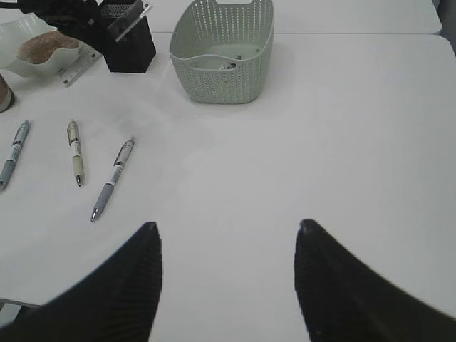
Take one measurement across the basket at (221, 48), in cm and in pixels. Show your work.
Real size ≈ 15.6 cm
Opposite edges: (170, 52), (271, 52)
Size in the image = 271 - 170 = 101 px
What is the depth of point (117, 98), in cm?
61.7
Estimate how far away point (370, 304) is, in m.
0.071
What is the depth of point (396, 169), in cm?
45.9
